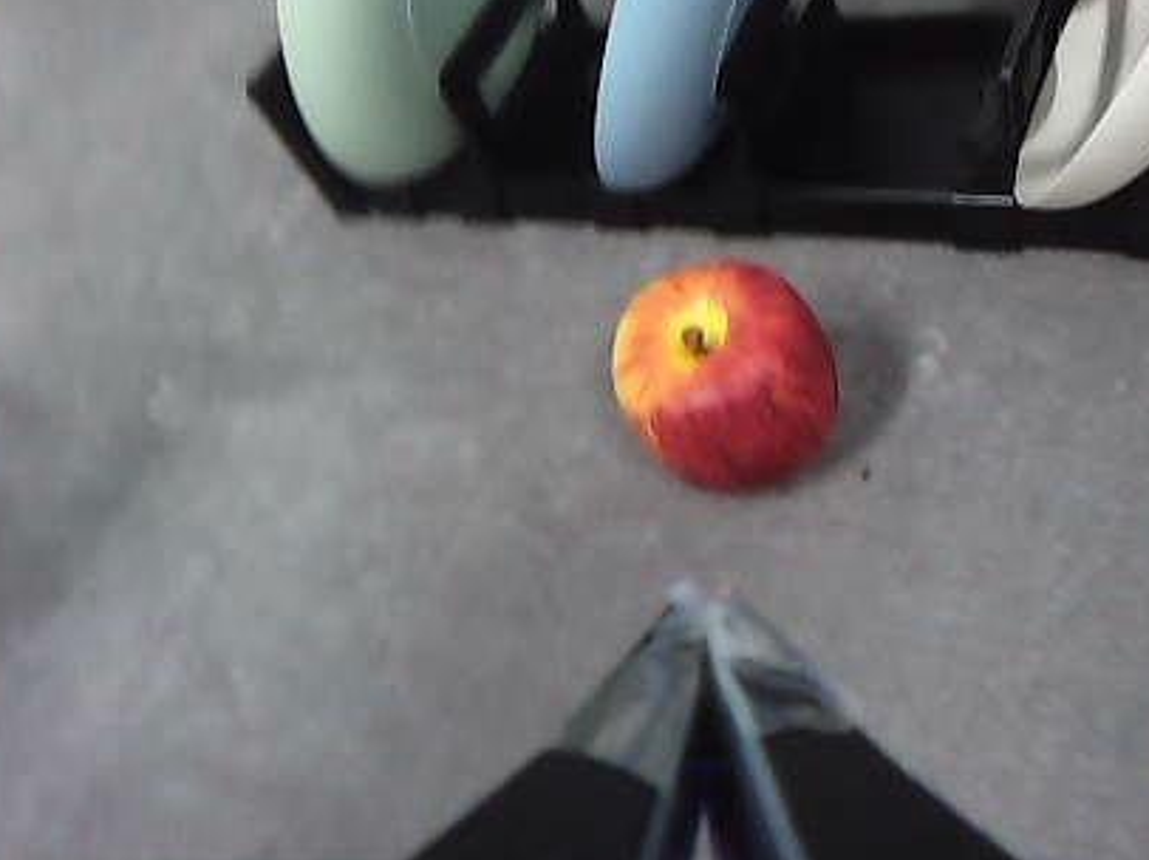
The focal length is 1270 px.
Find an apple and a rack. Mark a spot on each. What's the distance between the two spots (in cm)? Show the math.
Apple: pixel (728, 377), depth ≈ 38.6 cm
Rack: pixel (912, 137), depth ≈ 50.4 cm
Difference in the image plane ≈ 12.2 cm
Depth difference = 50.4 − 38.6 = 11.8 cm
Total distance = √(difference in the image plane² + depth difference²) = √(12.2² + 11.8²) = 17.0 cm
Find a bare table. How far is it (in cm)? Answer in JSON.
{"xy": [151, 564], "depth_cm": 49.4}
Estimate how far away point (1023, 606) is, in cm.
37.6
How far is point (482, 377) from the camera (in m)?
0.502
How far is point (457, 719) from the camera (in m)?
0.409
